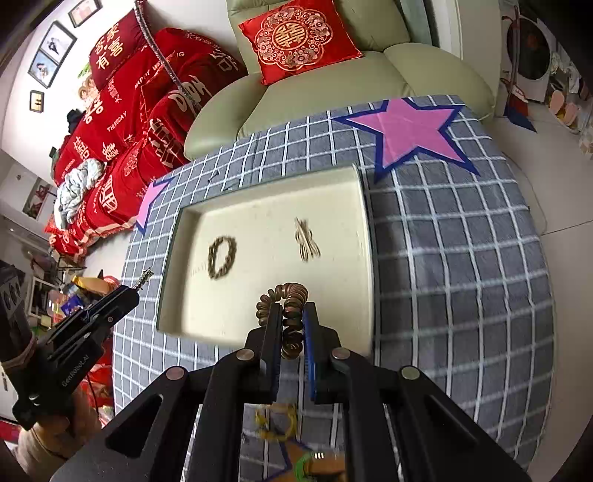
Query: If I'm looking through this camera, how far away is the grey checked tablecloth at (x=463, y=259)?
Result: The camera is 0.193 meters from the grey checked tablecloth at (x=463, y=259).
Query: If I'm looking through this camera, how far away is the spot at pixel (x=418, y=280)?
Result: The camera is 0.206 meters from the spot at pixel (x=418, y=280).
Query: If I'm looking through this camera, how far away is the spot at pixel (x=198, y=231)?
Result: The camera is 0.355 meters from the spot at pixel (x=198, y=231).
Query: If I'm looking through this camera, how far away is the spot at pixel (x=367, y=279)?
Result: The camera is 0.207 meters from the spot at pixel (x=367, y=279).
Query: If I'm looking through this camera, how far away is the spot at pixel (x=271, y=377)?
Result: The camera is 0.067 meters from the spot at pixel (x=271, y=377).
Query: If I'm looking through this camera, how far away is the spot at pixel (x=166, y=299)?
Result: The camera is 0.304 meters from the spot at pixel (x=166, y=299).
